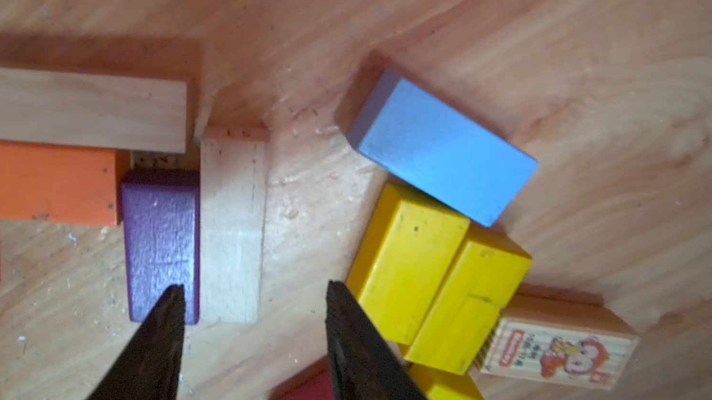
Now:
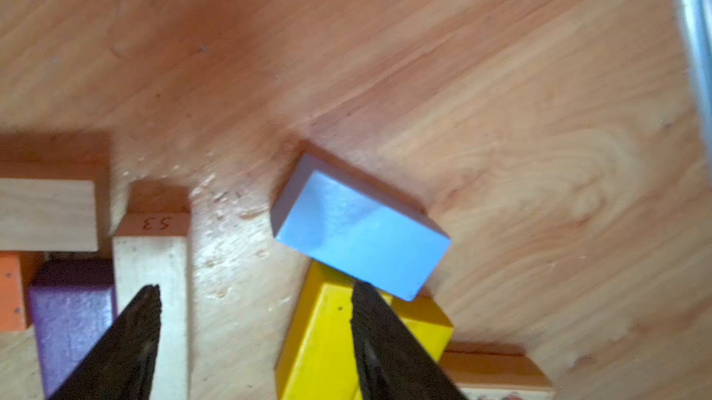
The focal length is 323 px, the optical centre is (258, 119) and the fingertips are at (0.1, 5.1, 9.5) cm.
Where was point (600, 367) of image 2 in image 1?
[687, 327]
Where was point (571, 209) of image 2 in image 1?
[669, 147]
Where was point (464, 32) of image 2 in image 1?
out of view
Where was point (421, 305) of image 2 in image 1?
[497, 238]
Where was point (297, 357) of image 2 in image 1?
[369, 275]
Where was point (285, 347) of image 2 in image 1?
[353, 271]
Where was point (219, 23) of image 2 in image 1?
out of view
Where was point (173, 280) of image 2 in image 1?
[255, 186]
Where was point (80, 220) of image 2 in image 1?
[171, 121]
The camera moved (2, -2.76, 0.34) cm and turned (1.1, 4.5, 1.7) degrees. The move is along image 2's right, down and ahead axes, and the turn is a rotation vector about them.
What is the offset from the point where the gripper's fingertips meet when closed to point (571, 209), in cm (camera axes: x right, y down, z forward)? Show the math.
Match in image 1: (669, 147)
Lens distortion: small
Corrected for the turn = (669, 147) rotated by (-1.1, -4.5, -1.7) degrees = (610, 140)
Parallax in y = 140 - 209 = -69 px
Pixels from centre = 140 - 119 = 21 px
Depth = (focal length * move down - pixels from centre * move ahead) / parallax = (323 * (-2.76) - 21 * 0.34) / (-69) = (-891.48 - 7.14) / (-69) = -898.62 / (-69) = 13.0 cm
Right of the camera: about 12.6 cm
Down from the camera: about 3.4 cm
From the fingertips = (right, down, depth) - fingertips = (12.6, 3.4, 13.0) - (0.1, 5.1, 9.5) = (12.5, -1.7, 3.5) cm
Between the fingers? no
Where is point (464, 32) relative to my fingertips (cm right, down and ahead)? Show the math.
Match in image 1: out of view, so can't triangulate
Depth by eye: about 11.6 cm
Right of the camera: about 7.4 cm
Down from the camera: about -2.9 cm
From the fingertips = (right, down, depth) - fingertips = (7.4, -2.9, 11.6) - (0.1, 5.1, 9.5) = (7.3, -8.0, 2.1) cm
Between the fingers? no
